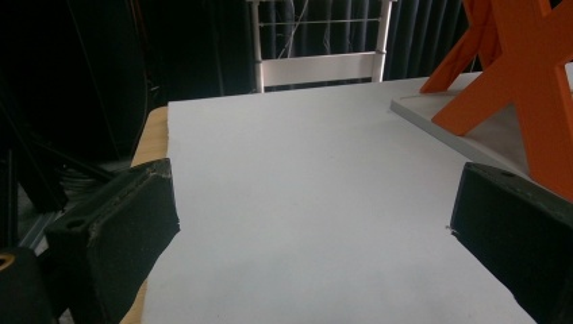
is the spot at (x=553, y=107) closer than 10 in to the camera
Yes.
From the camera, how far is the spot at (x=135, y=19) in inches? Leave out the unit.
48.3
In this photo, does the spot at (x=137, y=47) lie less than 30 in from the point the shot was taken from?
No.
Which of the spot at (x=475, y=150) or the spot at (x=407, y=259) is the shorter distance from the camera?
spot at (x=407, y=259)
